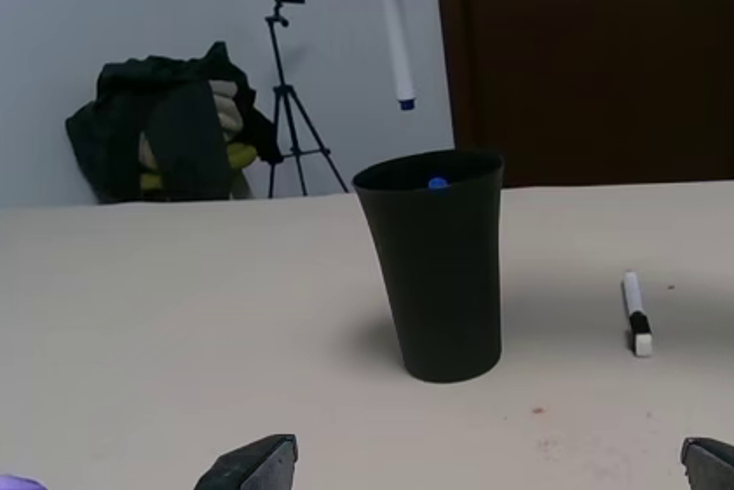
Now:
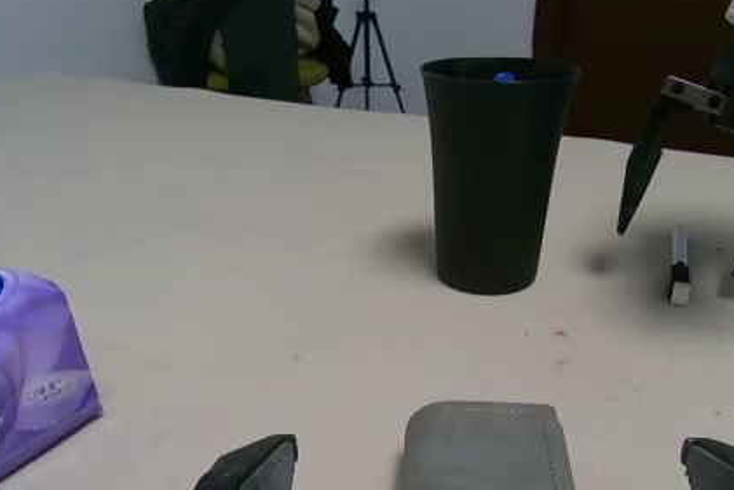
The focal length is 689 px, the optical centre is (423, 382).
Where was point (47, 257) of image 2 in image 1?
[17, 422]
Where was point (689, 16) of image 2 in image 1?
[591, 37]
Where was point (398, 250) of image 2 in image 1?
[361, 343]
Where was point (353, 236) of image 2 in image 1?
[315, 340]
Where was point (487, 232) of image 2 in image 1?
[446, 325]
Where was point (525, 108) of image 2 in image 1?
[460, 207]
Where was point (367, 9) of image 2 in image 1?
[283, 83]
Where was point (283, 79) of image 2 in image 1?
[214, 167]
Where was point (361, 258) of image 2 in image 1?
[329, 364]
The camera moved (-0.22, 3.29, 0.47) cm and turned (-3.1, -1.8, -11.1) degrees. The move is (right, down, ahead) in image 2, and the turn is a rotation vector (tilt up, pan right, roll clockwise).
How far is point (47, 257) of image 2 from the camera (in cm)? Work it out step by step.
Same point in image 1: (17, 422)
Lens distortion: small
Corrected for the turn = (17, 422) rotated by (3.1, 1.8, 11.1) degrees = (48, 309)
Parallax in y = 309 - 257 = 52 px
Pixels from centre = 309 - 382 = -73 px
Depth = (focal length * move down - pixels from centre * move ahead) / parallax = (689 * 3.29 - (-73) * 0.47) / 52 = (2266.81 - (-34.31)) / 52 = 2301.12 / 52 = 44.3 cm
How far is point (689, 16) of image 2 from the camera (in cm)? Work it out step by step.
Same point in image 1: (591, 37)
Lens distortion: small
Corrected for the turn = (591, 37) rotated by (3.1, 1.8, 11.1) degrees = (689, 29)
Parallax in y = 29 - 16 = 13 px
Pixels from centre = 29 - 382 = -353 px
Depth = (focal length * move down - pixels from centre * move ahead) / parallax = (689 * 3.29 - (-353) * 0.47) / 13 = (2266.81 - (-165.91)) / 13 = 2432.72 / 13 = 187.1 cm
